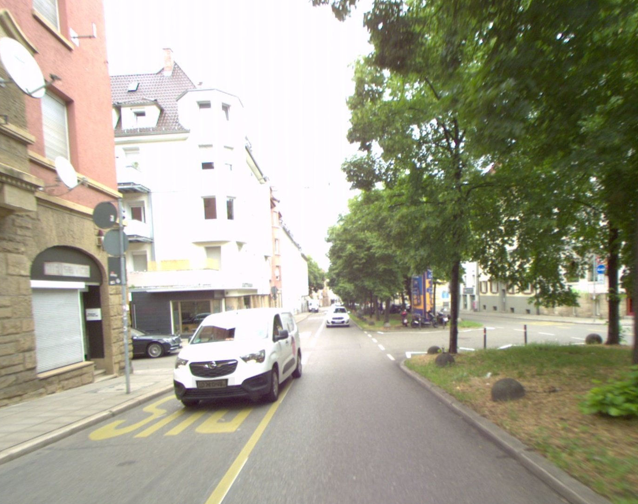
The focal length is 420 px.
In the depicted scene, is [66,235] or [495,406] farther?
[66,235]

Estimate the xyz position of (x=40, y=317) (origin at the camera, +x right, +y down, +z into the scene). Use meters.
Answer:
(-6.22, 1.51, 9.66)

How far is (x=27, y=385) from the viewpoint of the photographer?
8613 millimetres

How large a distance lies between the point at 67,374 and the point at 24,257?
9.46ft

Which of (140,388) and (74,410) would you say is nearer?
(74,410)

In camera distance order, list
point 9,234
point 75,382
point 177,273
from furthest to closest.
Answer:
point 177,273, point 75,382, point 9,234

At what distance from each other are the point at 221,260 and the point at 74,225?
1755 cm

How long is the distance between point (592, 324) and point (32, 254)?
2874 cm

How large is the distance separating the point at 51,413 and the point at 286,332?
4.84 metres

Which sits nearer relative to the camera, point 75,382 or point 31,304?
point 31,304

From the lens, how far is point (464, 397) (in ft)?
23.6

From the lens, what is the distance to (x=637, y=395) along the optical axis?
4.22 m

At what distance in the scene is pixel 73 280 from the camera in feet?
36.0

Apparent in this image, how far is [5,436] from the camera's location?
629cm

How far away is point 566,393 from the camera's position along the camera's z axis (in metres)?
6.43

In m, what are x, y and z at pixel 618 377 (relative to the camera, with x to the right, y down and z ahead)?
(5.40, 2.26, 7.18)

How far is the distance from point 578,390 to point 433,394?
2.44 m

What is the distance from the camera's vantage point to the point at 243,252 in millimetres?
30300

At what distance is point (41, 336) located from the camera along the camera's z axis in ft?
31.5

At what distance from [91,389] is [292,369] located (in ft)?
17.6

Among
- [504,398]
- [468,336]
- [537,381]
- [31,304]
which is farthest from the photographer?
[468,336]

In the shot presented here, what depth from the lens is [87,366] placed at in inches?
471

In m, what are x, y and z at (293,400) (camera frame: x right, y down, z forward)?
(-0.51, 3.01, 8.28)
